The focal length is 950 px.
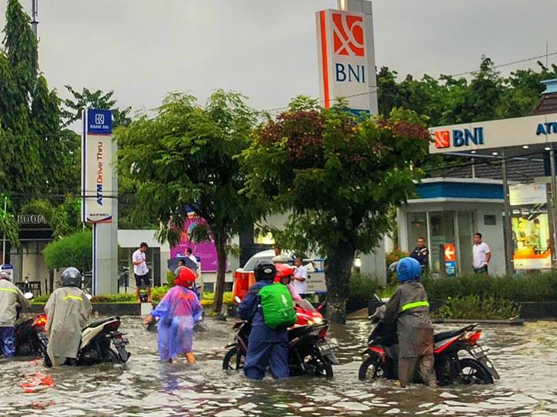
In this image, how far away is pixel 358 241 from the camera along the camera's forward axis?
957 inches

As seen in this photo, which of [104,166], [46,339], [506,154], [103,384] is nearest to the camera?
[103,384]

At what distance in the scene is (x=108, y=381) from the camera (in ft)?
42.9

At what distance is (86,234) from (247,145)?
68.1ft

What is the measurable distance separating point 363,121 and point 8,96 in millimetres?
33935

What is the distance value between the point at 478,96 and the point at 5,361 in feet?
127

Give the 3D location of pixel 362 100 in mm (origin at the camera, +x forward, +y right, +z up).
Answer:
(28987, 2546, 3247)

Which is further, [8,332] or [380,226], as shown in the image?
[380,226]

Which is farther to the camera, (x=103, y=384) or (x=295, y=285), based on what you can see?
(x=295, y=285)

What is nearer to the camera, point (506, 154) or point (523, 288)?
point (523, 288)

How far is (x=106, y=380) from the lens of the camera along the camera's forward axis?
43.5 feet

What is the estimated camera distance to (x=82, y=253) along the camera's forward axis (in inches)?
1809

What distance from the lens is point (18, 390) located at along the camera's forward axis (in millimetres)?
12317

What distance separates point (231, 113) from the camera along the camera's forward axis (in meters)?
30.0

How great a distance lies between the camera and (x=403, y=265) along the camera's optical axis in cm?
1168

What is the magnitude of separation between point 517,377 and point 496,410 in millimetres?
2876

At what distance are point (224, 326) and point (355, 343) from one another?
6719 millimetres

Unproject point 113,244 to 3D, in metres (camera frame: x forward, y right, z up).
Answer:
(37.66, -6.54, -1.45)

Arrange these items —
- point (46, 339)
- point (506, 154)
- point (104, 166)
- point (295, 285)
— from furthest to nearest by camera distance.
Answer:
point (104, 166), point (506, 154), point (295, 285), point (46, 339)

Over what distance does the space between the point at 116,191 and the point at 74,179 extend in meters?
22.3

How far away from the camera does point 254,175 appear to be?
2456 cm

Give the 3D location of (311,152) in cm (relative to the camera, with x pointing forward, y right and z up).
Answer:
(2321, 80, 137)

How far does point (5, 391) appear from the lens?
12.2 meters
